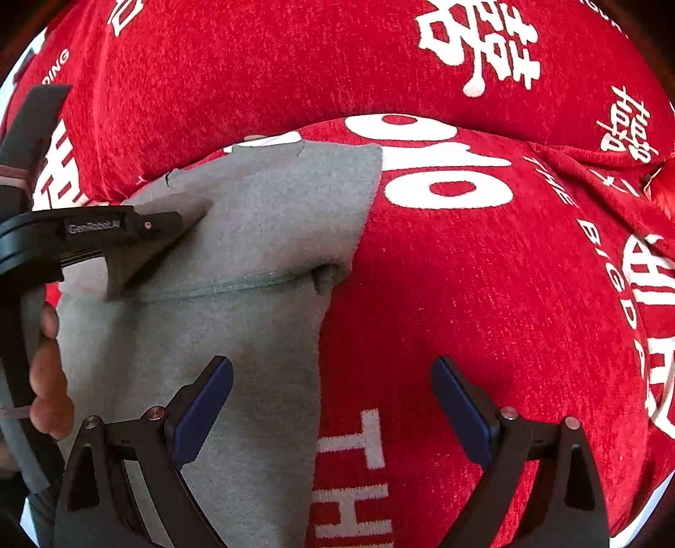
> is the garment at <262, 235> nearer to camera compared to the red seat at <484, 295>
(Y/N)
N
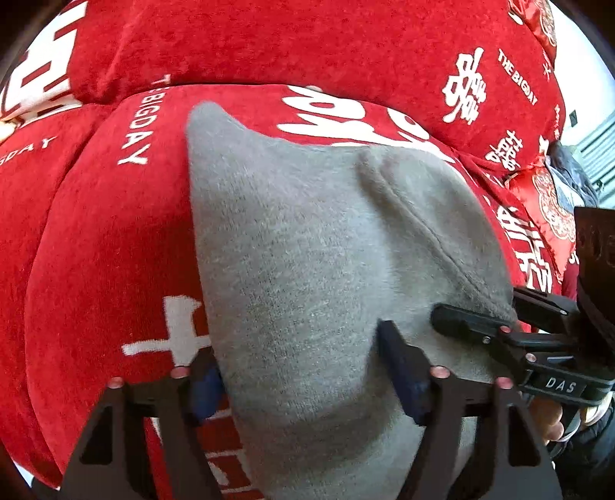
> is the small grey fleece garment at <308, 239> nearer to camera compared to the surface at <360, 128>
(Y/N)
Y
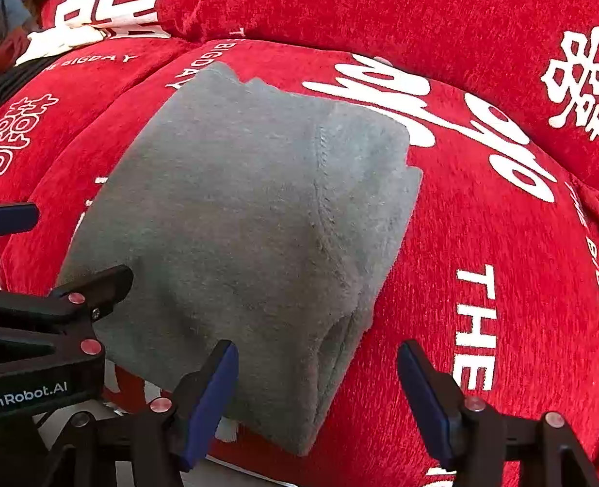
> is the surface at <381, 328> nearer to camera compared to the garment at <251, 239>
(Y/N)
N
